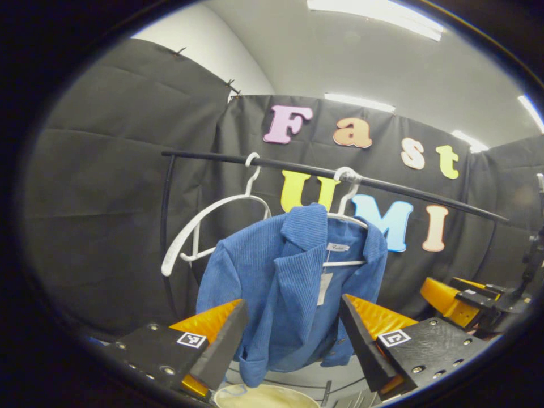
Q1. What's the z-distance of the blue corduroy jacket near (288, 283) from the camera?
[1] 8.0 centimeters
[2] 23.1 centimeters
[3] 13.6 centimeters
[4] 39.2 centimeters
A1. 2

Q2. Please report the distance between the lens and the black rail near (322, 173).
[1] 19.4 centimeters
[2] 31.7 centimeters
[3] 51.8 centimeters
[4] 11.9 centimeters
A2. 2

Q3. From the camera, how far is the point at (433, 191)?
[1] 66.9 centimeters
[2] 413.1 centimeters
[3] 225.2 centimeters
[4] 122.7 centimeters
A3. 1

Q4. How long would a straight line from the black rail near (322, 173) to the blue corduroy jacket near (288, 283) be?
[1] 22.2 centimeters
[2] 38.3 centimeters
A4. 1

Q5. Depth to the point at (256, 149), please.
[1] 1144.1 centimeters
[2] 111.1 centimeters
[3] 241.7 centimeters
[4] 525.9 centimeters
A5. 2

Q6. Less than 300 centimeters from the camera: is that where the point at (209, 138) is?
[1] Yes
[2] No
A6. 1

